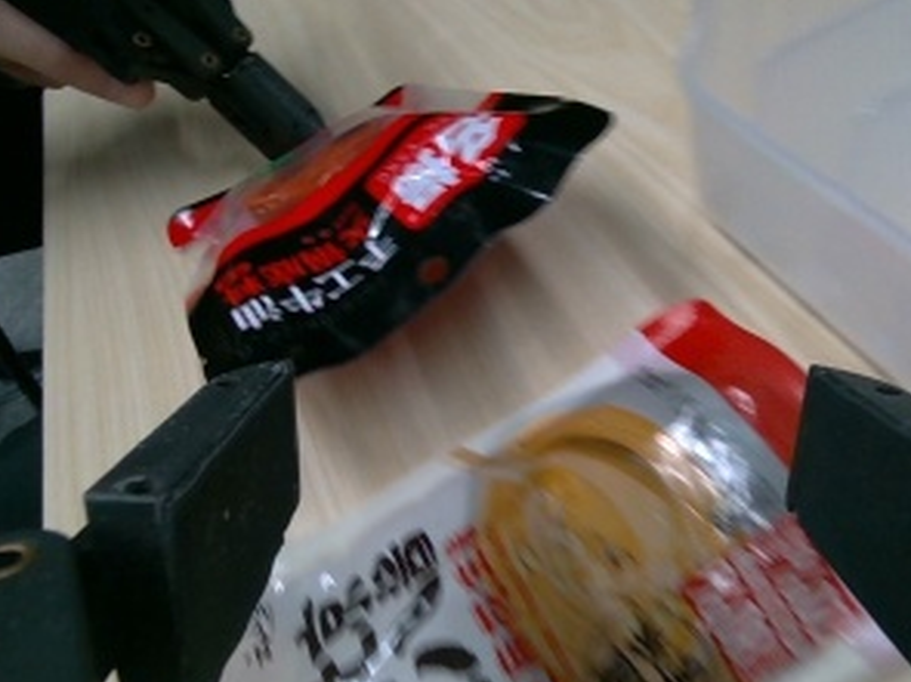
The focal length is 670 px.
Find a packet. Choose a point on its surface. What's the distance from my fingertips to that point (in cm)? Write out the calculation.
Where the fingertips would meet: pixel (531, 387), depth ~ 11.2 cm
Packet: pixel (331, 245), depth ~ 17.7 cm
Ahead = object depth - fingertip depth = 17.7 - 11.2 = 6.5 cm
Right of the fingertips ~ -4.7 cm
Down from the fingertips ~ -3.4 cm
Total distance = sqrt(ahead**2 + right**2 + down**2) = sqrt(6.5**2 + (-4.7)**2 + (-3.4)**2) = 8.7 cm
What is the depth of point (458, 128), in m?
0.181
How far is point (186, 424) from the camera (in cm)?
7.5
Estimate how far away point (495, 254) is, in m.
0.221
